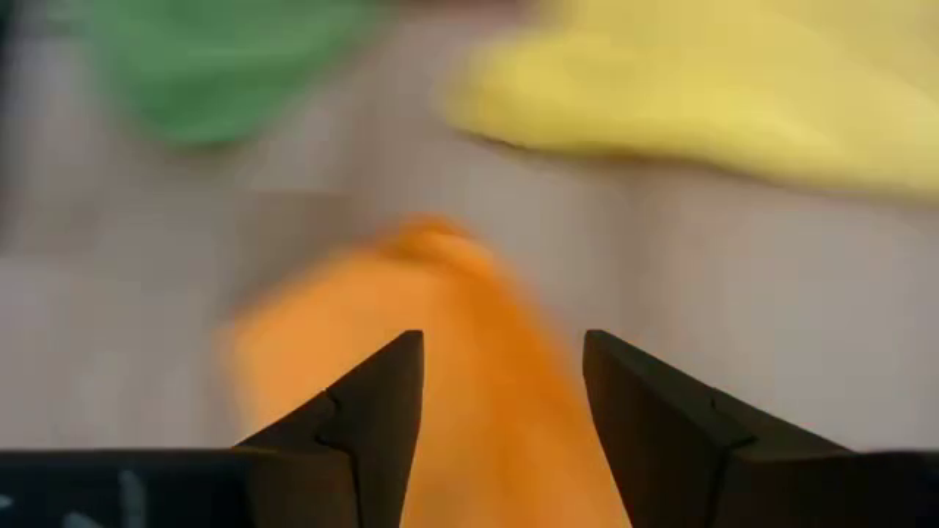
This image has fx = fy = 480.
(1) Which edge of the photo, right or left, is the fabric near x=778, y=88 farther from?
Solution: Left.
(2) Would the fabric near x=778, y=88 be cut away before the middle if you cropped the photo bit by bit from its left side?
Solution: No.
